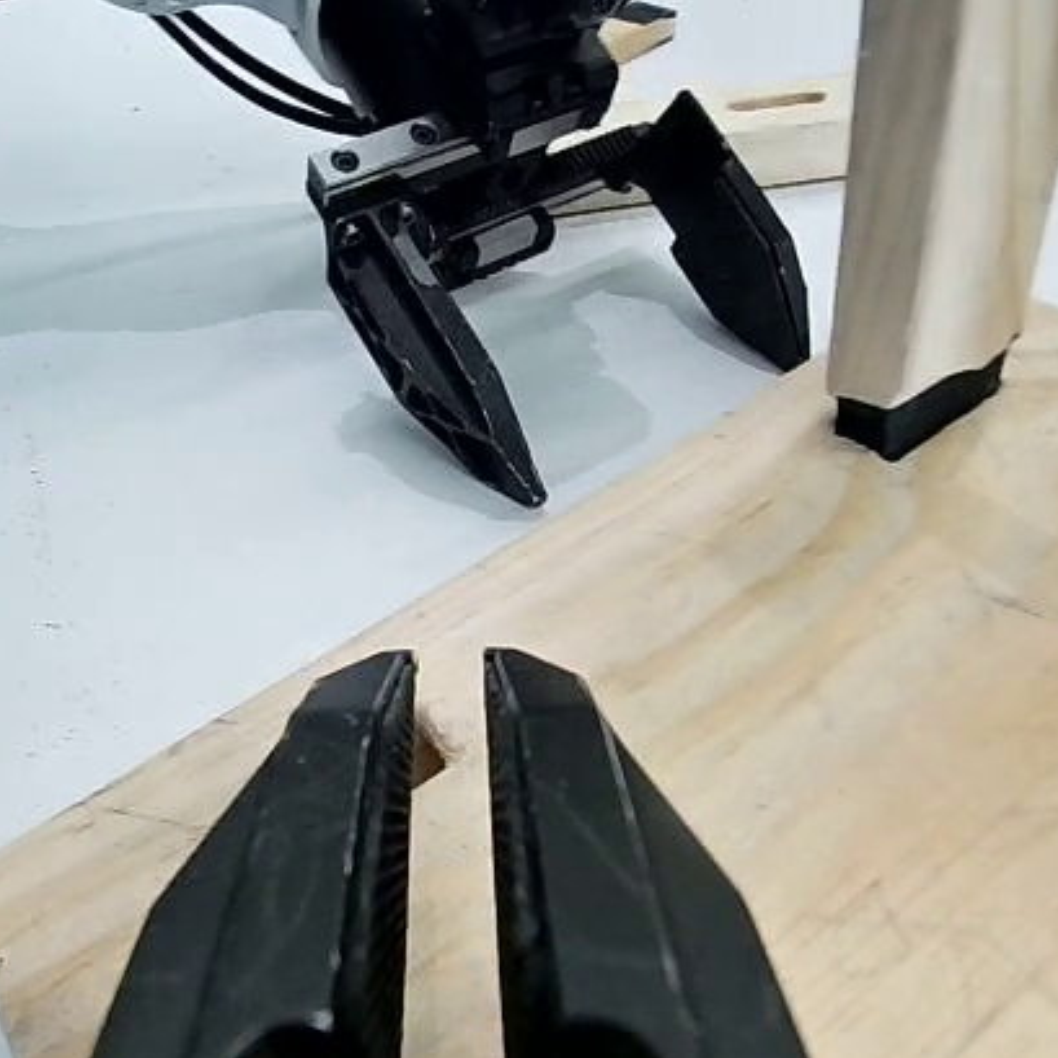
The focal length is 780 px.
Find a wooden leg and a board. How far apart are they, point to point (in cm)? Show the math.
Wooden leg: at (973, 40), depth ≈ 11.9 cm
Board: at (958, 694), depth ≈ 13.1 cm
Difference in the image plane ≈ 10.1 cm
Depth difference = 13.1 − 11.9 = 1.2 cm
Straight-line distance = √(difference in the image plane² + depth difference²) = √(10.1² + 1.2²) = 10.2 cm
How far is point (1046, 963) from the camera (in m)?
0.11
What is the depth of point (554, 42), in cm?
17.6
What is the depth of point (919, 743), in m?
0.13
